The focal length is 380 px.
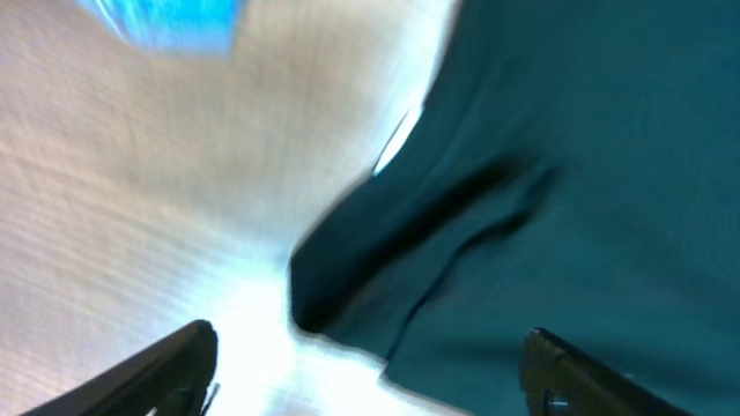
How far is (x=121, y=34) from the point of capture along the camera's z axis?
18.6 centimetres

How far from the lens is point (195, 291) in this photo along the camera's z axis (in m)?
0.213

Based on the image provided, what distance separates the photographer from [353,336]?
222 millimetres

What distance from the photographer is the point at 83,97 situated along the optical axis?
0.192 m

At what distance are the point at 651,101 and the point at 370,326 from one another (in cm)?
19.9

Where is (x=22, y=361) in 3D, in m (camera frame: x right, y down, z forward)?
(-0.205, 0.089, 0.219)

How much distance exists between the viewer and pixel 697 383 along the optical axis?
0.236 m

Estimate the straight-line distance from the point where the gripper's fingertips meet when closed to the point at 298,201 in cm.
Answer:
12.3

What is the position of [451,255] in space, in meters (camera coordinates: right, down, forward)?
(0.046, 0.027, 0.214)

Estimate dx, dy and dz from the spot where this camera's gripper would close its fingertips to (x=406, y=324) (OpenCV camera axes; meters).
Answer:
(0.022, 0.034, 0.126)

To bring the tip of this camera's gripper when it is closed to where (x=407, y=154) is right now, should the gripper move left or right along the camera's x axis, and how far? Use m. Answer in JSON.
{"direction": "right", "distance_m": 0.020}

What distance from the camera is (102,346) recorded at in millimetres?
218

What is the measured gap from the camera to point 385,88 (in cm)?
19.5

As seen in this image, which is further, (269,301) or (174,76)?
(269,301)

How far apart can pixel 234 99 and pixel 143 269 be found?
0.355 ft

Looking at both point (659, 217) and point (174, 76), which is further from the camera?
point (659, 217)

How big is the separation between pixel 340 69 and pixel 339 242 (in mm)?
92

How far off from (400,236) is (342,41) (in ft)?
0.352

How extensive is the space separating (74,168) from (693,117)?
1.100ft

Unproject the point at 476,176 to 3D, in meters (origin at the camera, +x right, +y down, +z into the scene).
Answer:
(0.058, -0.018, 0.206)

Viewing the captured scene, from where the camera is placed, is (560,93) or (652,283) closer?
(560,93)

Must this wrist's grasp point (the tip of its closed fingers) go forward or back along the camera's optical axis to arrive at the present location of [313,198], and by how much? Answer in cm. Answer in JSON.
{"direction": "forward", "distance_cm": 11.0}

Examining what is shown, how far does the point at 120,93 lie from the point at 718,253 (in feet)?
1.132

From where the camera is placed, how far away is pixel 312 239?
8.26 inches

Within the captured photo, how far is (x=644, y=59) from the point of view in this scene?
0.196 meters
